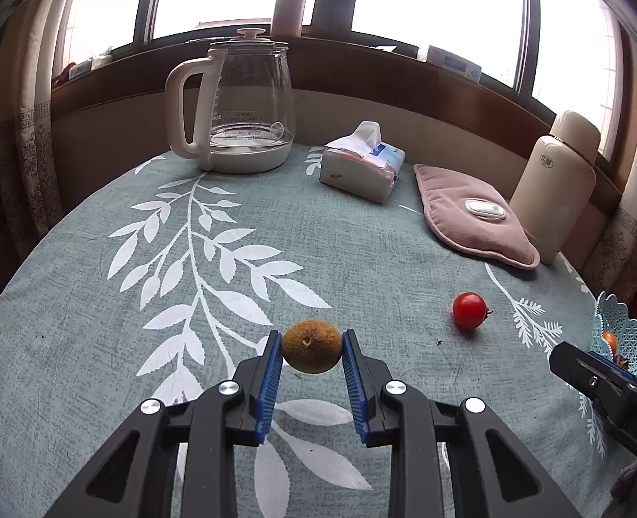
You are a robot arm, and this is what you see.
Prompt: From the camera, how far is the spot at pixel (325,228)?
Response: The depth is 24.7 cm.

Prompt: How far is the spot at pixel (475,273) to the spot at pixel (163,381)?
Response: It comes to 27.9 cm.

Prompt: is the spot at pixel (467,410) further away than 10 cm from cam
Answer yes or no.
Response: no

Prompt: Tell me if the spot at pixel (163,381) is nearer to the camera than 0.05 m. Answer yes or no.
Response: no

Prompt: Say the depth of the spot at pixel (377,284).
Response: Looks like 20.8 cm.

